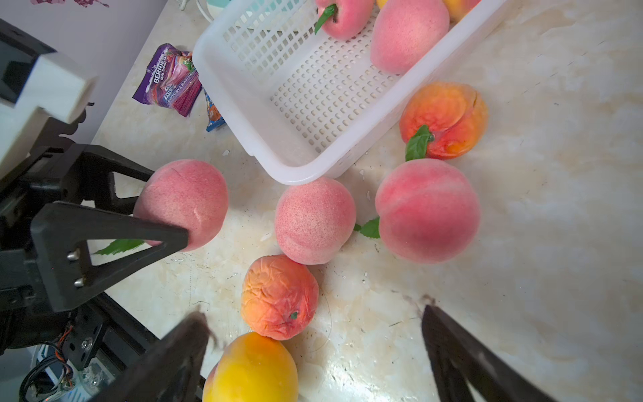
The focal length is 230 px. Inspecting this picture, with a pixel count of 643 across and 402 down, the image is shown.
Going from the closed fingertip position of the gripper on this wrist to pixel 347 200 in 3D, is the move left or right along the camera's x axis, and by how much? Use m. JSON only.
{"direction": "right", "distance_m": 0.030}

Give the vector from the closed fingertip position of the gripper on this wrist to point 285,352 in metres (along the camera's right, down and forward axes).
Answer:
(-0.027, 0.087, 0.114)

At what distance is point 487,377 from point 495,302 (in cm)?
17.8

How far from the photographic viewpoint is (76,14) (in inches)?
20.53

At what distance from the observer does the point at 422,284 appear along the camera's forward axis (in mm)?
216

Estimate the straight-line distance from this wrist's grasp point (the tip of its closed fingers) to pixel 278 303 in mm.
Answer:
107

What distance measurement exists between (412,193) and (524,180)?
0.129m

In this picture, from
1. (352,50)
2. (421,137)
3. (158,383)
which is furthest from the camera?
(352,50)

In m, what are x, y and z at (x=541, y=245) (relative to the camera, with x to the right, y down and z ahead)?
(0.196, 0.042, 0.194)

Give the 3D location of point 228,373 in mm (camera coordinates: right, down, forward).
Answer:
(-70, 136, 183)

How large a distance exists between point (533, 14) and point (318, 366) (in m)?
0.426

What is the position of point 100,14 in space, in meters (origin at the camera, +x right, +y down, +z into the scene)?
(-0.529, -0.415, 0.554)

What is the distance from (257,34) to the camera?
0.314m

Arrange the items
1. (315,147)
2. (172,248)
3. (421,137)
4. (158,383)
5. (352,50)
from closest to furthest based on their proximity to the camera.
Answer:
(158,383) → (172,248) → (421,137) → (315,147) → (352,50)

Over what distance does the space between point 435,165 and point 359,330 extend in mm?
163

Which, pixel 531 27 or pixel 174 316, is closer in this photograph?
pixel 531 27

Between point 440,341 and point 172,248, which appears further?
point 172,248

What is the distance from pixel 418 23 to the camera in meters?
0.223

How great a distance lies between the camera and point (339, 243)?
200 millimetres

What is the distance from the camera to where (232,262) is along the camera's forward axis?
0.984ft

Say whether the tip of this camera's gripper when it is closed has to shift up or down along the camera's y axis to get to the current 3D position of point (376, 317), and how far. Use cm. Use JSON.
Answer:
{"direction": "down", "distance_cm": 6.2}

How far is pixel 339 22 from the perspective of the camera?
11.39 inches

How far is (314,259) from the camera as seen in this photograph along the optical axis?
20.7 centimetres

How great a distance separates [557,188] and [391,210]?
0.517ft

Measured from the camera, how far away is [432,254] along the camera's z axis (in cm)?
17.1

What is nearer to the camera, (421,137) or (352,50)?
(421,137)

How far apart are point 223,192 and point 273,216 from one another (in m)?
0.100
